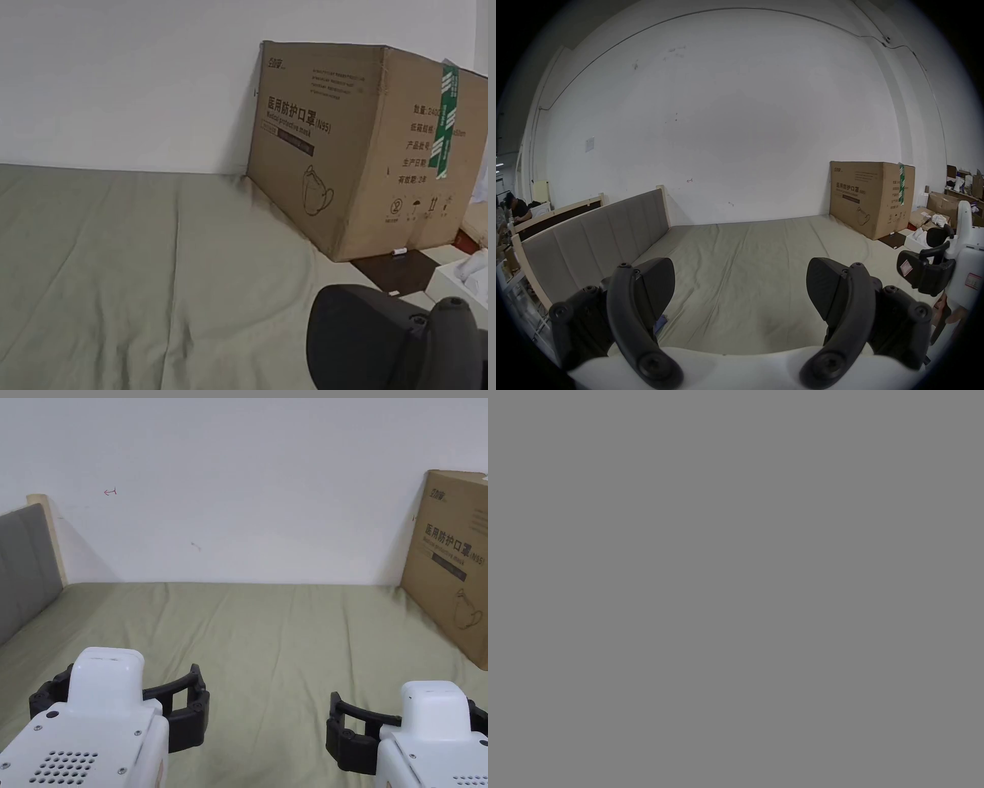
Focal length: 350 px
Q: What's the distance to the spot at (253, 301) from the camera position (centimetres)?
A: approx. 64.9 cm
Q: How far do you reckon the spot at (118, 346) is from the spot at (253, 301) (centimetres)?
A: approx. 26.4 cm
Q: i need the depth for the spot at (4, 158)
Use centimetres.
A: approx. 96.4 cm
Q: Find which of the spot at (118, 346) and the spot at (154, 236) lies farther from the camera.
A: the spot at (154, 236)
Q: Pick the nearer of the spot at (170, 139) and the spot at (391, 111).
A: the spot at (391, 111)
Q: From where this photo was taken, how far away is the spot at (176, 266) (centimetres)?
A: approx. 69.2 cm
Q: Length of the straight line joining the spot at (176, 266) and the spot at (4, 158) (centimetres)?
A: approx. 75.7 cm
